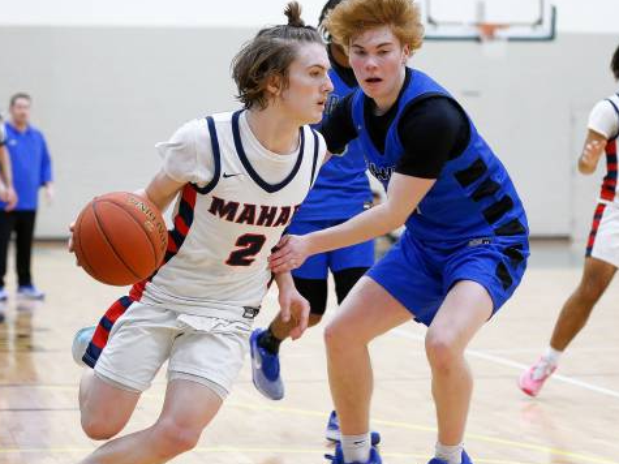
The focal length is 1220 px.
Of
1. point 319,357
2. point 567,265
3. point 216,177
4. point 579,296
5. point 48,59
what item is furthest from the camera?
point 48,59

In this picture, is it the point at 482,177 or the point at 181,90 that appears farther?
the point at 181,90

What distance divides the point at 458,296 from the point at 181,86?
16.2 metres

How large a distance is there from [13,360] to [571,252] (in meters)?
12.1

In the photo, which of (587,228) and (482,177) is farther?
(587,228)

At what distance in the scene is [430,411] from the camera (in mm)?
6002

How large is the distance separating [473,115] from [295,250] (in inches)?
661

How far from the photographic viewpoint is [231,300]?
12.3 feet

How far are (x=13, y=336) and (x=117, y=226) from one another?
563 cm

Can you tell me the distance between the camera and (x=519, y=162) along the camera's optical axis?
20351mm

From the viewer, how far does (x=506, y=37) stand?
15.4m

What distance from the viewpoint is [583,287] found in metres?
6.40

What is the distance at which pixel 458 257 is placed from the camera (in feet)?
13.0

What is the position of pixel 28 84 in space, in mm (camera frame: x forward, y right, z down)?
(19421, -4456, -2342)

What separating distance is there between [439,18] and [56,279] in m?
5.88

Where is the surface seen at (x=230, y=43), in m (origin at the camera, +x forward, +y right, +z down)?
(19.77, -1.29, -3.05)

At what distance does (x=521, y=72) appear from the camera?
2026 cm

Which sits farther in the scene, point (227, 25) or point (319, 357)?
point (227, 25)

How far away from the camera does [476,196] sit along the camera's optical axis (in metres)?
3.96

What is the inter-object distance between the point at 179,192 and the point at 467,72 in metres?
16.9

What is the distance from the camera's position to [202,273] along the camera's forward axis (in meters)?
3.71

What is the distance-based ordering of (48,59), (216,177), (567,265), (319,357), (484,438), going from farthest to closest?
(48,59)
(567,265)
(319,357)
(484,438)
(216,177)

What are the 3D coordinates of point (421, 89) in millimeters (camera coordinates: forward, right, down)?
(3808, 351, -447)
